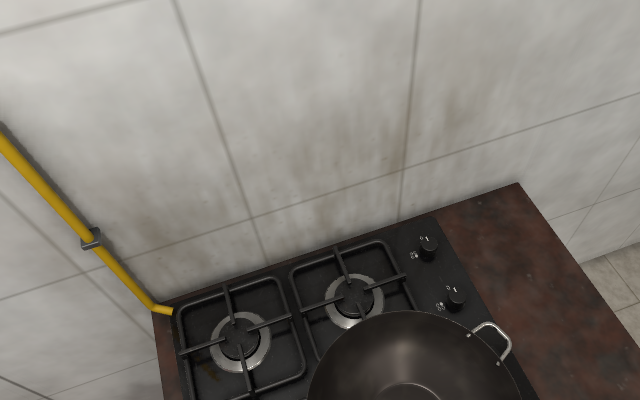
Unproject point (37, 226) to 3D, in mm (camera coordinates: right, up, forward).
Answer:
(-416, -39, 727)

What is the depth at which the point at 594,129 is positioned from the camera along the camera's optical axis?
1.044 m

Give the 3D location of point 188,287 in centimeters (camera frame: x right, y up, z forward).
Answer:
(-26.7, -17.8, 100.3)

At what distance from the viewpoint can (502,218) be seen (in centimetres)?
105.8

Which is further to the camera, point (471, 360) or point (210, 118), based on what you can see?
point (471, 360)

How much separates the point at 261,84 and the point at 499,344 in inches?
24.87

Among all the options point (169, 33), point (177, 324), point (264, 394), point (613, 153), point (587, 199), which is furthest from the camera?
point (587, 199)

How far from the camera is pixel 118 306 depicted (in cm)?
97.2

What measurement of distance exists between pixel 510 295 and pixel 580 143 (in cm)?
38.2

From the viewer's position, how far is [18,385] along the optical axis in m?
1.092

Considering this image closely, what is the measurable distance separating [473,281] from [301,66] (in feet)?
1.885

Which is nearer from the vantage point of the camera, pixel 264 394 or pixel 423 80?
pixel 423 80

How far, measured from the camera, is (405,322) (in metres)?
0.821

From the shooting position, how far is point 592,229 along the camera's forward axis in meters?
1.523

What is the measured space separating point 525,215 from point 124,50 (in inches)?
33.62

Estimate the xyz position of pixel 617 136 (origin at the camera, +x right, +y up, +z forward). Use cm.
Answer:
(66.5, 14.2, 110.2)

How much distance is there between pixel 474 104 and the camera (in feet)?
2.762

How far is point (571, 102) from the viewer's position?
0.935m

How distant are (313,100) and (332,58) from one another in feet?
0.237

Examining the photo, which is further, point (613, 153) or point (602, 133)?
point (613, 153)

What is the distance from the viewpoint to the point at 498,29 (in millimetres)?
722

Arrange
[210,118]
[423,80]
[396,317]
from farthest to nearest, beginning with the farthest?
1. [396,317]
2. [423,80]
3. [210,118]

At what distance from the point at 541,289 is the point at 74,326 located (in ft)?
3.022
